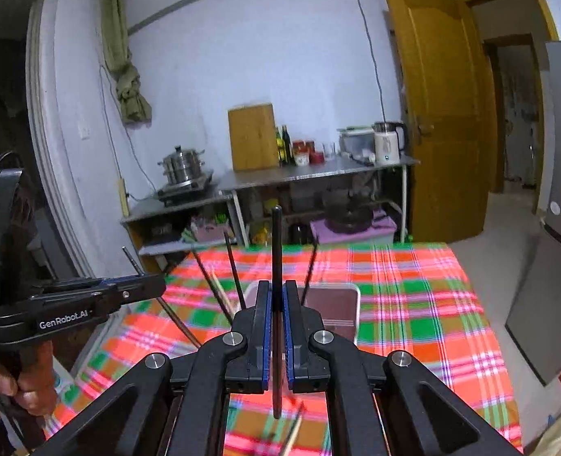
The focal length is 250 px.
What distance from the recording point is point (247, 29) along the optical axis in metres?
1.331

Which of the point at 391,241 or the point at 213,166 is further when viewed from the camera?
the point at 213,166

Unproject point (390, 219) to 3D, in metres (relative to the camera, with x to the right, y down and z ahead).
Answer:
(0.717, -0.054, 1.522)

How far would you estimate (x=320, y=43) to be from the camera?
4.545ft

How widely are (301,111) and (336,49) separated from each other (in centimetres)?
54.9

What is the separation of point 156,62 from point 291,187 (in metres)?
1.385

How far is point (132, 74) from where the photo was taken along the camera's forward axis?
4.210 ft

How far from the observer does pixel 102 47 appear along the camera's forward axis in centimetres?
100.5

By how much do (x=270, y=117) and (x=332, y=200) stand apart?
70.7 cm

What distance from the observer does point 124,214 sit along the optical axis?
1352 millimetres

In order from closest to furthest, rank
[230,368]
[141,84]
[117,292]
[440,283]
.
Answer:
1. [230,368]
2. [117,292]
3. [440,283]
4. [141,84]

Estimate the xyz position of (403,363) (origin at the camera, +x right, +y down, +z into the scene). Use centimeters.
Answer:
(3.8, 4.1, 6.2)

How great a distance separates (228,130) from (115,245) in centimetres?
107.3

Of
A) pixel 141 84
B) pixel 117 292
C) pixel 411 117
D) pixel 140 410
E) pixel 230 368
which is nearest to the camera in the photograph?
pixel 140 410

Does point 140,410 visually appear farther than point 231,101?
No

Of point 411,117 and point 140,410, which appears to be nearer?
point 140,410

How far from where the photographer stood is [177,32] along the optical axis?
128.9cm

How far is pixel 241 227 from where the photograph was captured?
144.0cm

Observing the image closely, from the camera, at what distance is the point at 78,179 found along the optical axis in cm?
97.7

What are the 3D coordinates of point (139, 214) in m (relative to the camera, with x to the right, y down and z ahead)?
(-0.854, -0.078, 1.352)

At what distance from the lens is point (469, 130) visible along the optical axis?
4.306 ft

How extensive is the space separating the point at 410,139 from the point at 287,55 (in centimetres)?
98.7

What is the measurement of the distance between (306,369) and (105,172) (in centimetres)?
158.4
